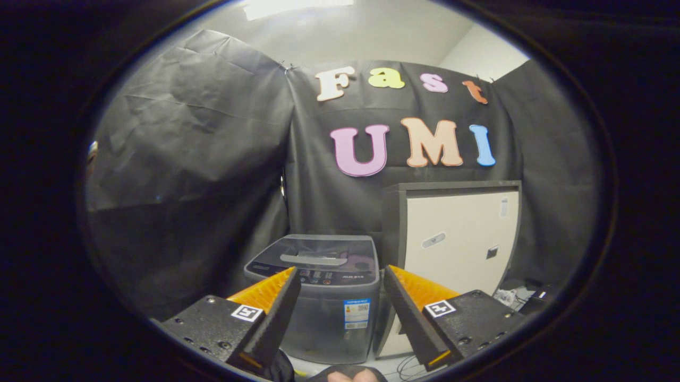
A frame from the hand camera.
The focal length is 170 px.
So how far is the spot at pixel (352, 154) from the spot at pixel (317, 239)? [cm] ~50.1cm.
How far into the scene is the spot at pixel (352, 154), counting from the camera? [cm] ~85.3cm.
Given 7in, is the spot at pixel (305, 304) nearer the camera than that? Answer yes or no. No.
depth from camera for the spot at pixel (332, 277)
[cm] ~37.8cm.
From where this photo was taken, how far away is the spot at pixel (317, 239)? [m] ~0.646m.
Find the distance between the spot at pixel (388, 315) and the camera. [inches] ~13.7in.
